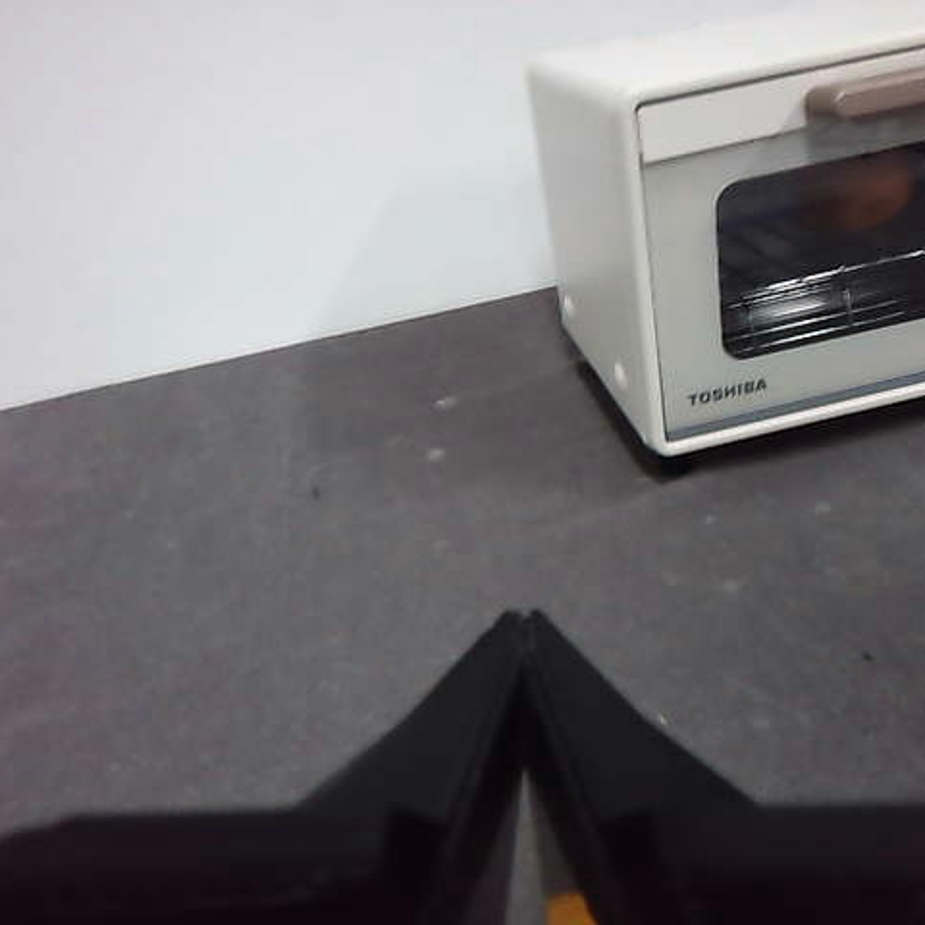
Which way is the beige door handle near (x=881, y=95) from the gripper, left or right?
A. right
B. left
A. right

Should the arm shift up or down, in the image from its camera, to be aimed at the beige door handle near (x=881, y=95)?
A. up
B. down
A. up

Distance the end effector must still advance to draw even with the beige door handle near (x=881, y=95)?
A. 41.3 cm
B. 28.1 cm
C. 13.1 cm
D. 19.2 cm
B. 28.1 cm

